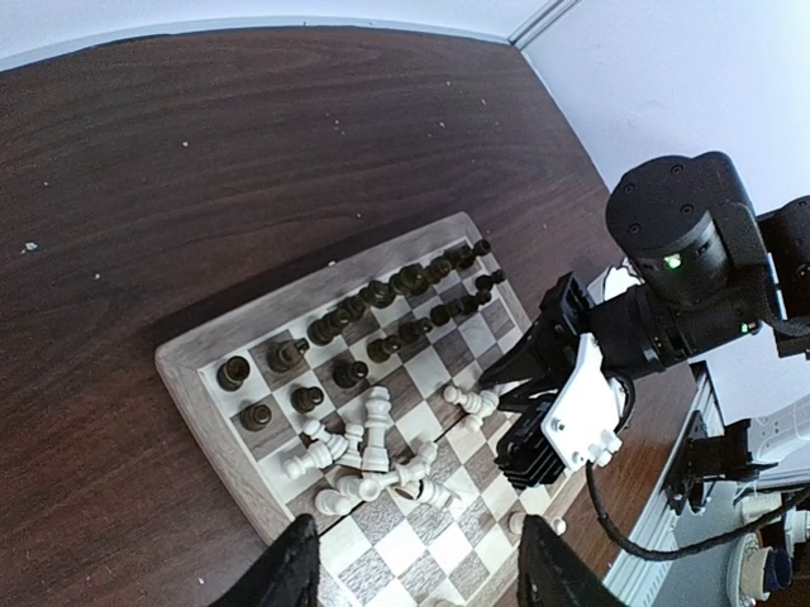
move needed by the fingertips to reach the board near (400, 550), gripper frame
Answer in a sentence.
Relative to the jaws and in their own frame, the board near (400, 550) is 0.5 inches to the left, 6.3 inches down and 4.1 inches forward.
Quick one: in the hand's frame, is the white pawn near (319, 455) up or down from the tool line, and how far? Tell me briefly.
Shift 3.2 inches down.
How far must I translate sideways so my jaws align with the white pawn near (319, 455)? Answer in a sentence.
Measured left/right from the fingertips, the white pawn near (319, 455) sits 2.3 inches to the left.
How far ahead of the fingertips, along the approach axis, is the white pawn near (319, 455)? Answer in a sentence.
Along the gripper's pointing direction, the white pawn near (319, 455) lies ahead of the fingertips by 4.5 inches.
